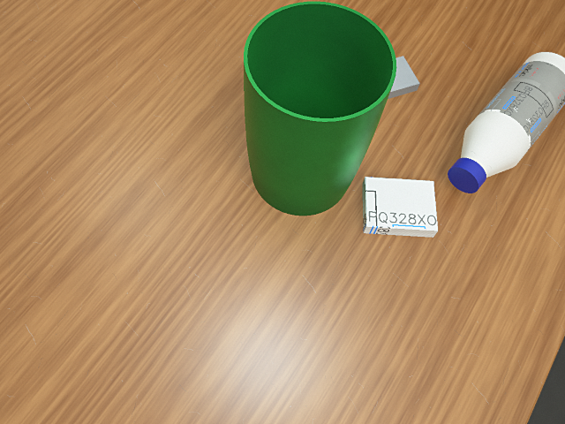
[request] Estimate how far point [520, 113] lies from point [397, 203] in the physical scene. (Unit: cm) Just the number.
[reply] 13
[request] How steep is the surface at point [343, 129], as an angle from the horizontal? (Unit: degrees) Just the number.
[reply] 90
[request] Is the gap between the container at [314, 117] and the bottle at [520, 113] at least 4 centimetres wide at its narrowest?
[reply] yes
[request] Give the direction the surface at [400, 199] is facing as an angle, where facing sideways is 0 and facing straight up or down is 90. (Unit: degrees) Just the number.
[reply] 90
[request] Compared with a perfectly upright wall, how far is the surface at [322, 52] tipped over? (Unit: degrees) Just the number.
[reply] 1
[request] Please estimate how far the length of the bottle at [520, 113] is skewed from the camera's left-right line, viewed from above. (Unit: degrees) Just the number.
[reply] 49
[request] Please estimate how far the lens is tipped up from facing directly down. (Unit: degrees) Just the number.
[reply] 26
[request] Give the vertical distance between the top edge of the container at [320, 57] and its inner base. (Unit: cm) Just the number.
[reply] 15
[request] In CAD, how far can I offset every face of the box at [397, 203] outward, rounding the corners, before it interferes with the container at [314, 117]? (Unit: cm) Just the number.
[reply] 1
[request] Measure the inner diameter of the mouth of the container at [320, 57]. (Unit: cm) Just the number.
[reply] 10
